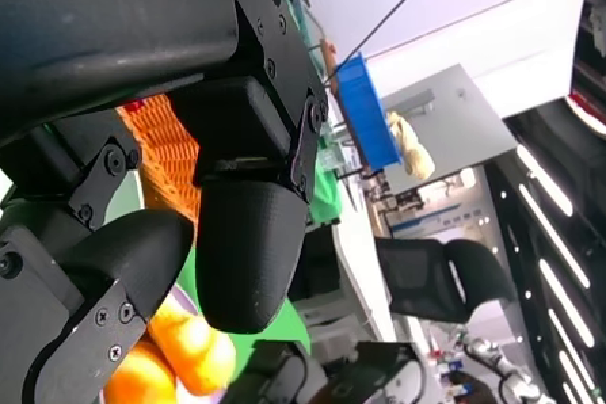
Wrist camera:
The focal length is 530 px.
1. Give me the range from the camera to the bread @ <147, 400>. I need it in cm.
37.3 cm.
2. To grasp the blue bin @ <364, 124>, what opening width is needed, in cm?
8.4 cm.
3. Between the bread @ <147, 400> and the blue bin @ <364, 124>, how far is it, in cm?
92.4 cm.
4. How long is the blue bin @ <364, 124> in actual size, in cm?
25.7 cm.
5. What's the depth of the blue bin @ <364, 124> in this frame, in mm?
1178 mm.
